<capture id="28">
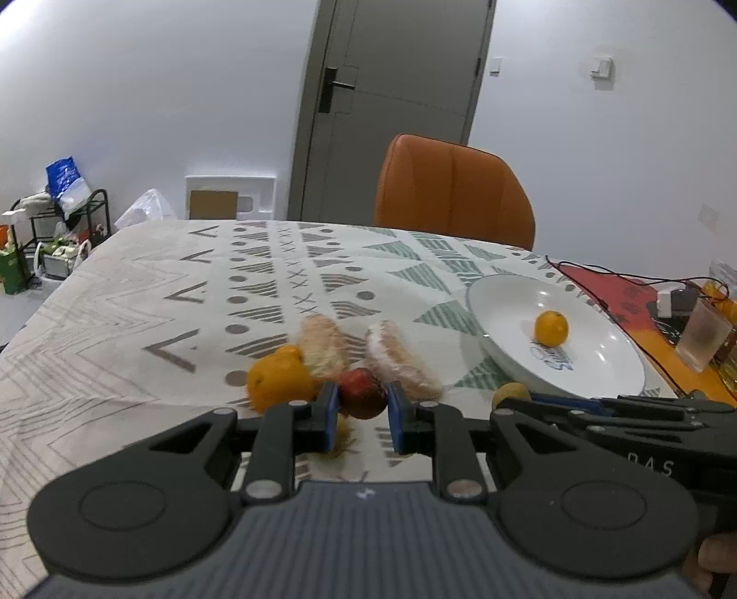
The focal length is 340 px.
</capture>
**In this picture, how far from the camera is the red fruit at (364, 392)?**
Maybe 13.4 centimetres.

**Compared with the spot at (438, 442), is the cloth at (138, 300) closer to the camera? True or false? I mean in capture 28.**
False.

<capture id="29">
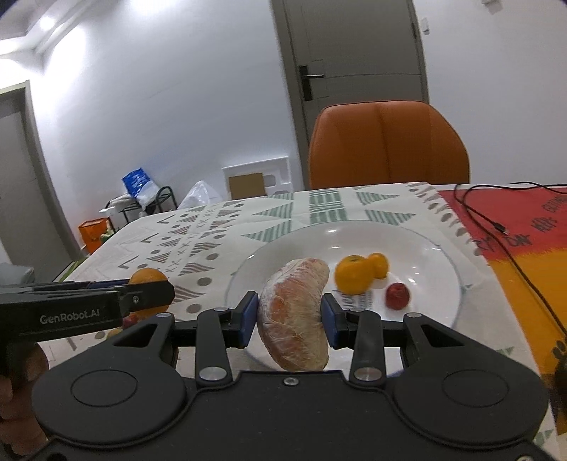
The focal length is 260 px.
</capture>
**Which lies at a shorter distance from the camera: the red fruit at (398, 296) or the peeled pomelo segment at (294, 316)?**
The closer one is the peeled pomelo segment.

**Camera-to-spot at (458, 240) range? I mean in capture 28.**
The spot at (458, 240) sits about 56.4 centimetres away.

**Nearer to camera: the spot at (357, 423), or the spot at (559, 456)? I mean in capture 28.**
It's the spot at (559, 456).

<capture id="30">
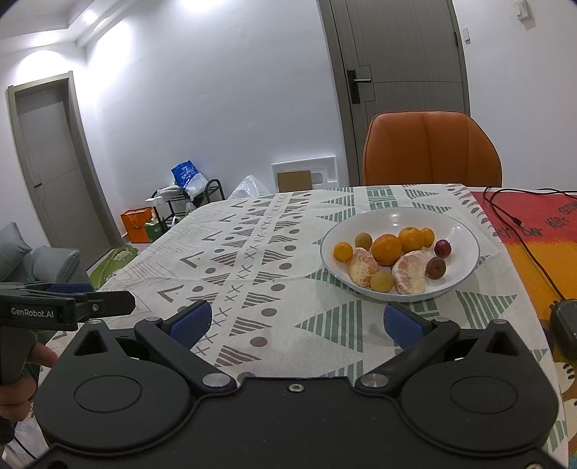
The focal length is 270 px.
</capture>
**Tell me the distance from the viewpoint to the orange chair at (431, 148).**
Around 75.8 centimetres.

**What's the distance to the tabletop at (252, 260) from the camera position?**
I'd estimate 41.3 centimetres.

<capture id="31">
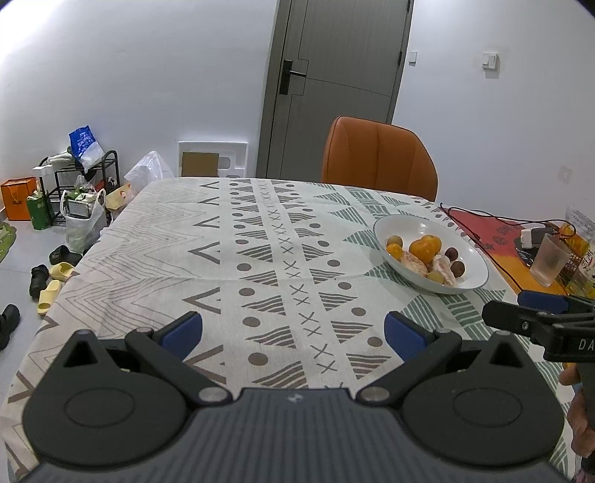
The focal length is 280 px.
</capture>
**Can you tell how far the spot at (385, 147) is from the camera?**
Estimated at 89.8 centimetres.

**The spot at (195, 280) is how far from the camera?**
That's 31.0 centimetres.

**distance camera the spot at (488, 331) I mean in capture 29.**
16.5 centimetres, roughly.

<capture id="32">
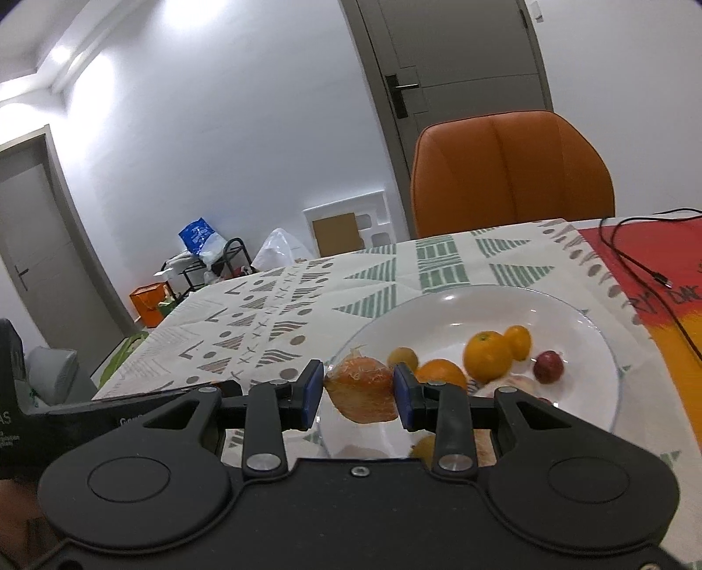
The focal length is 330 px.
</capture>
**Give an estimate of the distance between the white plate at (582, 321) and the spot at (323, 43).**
~167.3 centimetres

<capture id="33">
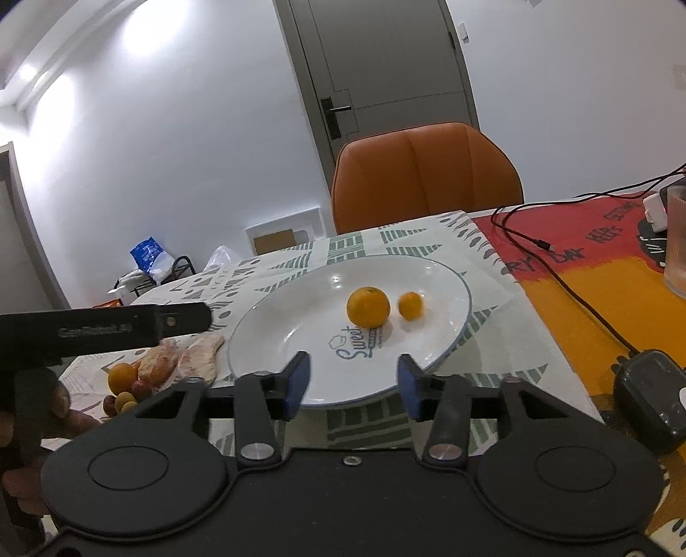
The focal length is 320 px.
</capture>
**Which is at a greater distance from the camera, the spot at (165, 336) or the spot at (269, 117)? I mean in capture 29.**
The spot at (269, 117) is further.

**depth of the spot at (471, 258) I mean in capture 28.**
Depth: 48.2 centimetres.

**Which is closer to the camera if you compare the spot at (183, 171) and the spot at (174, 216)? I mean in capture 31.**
That would be the spot at (174, 216).

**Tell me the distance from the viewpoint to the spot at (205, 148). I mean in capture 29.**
That's 168.7 centimetres.

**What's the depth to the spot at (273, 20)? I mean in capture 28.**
The depth is 110.8 centimetres.

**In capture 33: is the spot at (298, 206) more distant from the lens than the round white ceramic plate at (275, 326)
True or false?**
True.

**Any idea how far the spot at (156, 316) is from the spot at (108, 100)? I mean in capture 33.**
Close to 230.1 centimetres.

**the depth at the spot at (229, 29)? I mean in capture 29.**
It's roughly 127.0 centimetres from the lens.

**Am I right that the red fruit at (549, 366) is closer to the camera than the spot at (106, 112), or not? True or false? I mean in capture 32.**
True.

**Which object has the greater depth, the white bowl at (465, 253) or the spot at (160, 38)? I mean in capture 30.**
The spot at (160, 38), it's more distant.

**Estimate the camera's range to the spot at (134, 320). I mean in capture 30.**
About 32.1 centimetres.

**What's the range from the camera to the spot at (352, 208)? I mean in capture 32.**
It's roughly 168.5 centimetres from the lens.

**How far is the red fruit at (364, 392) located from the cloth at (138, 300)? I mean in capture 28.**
Best guess: 25.4 centimetres.

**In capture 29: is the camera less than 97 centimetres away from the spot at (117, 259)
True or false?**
True.

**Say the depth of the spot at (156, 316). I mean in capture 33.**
Estimated at 13.5 centimetres.

